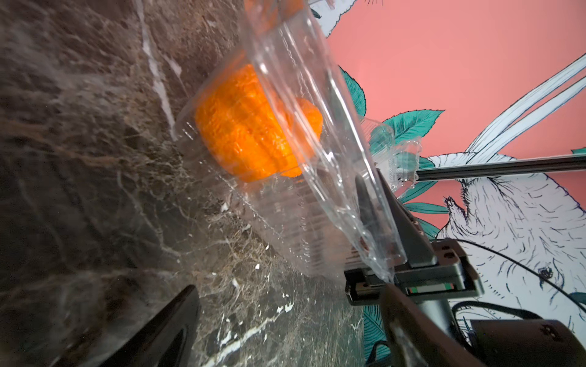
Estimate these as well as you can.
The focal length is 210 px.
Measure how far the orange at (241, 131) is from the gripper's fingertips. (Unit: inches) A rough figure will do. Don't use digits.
three inches
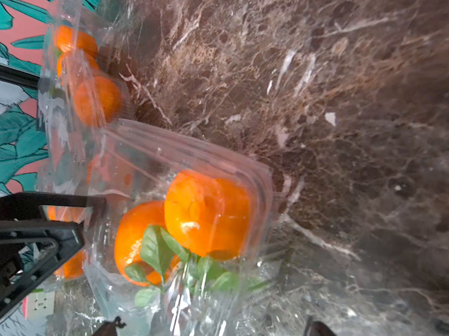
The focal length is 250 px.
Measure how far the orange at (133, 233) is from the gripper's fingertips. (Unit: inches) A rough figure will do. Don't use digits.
four inches
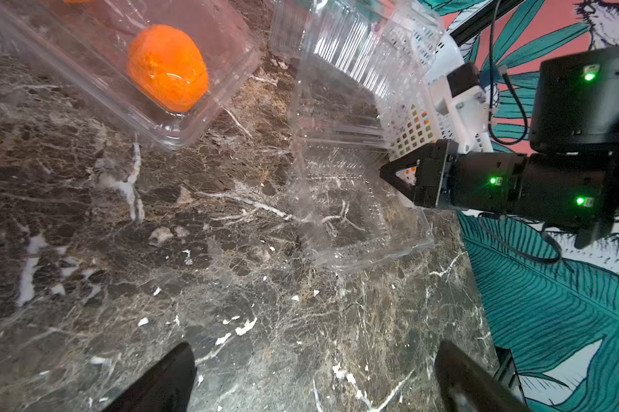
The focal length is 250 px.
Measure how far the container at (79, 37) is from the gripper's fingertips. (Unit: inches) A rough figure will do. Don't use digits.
eleven inches
